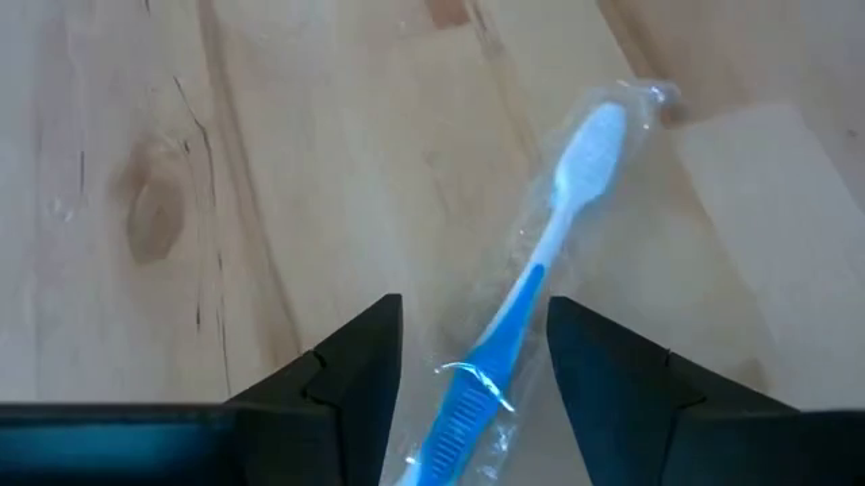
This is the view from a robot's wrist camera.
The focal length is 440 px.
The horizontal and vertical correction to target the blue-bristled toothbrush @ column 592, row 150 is 3.7 cm right and 3.8 cm up.
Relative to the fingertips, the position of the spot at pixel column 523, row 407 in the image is lower.
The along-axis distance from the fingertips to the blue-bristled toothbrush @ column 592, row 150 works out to 3.7 cm.
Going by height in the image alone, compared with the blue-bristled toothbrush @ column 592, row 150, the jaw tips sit lower.
